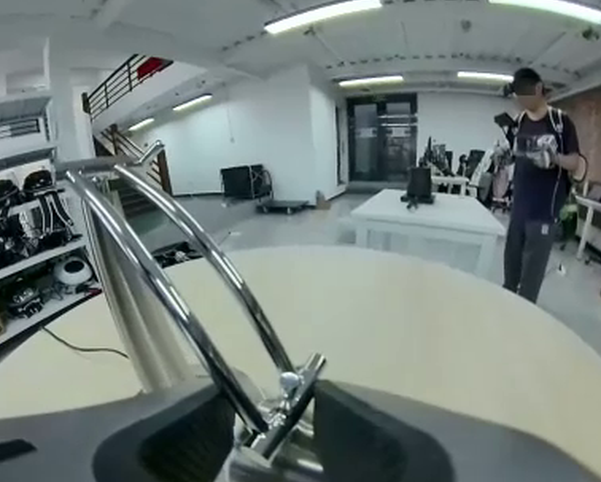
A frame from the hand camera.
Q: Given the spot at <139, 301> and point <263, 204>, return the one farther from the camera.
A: point <263, 204>
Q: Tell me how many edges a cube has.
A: A cube has 12 edges.
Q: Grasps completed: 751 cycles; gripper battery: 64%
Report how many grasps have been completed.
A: 751 cycles of grasping have been completed.
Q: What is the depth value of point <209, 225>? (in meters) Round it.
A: approximately 3.9 m
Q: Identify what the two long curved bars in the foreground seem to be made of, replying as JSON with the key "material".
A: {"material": "metal"}
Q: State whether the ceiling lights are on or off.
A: On
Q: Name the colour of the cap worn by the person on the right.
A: Black
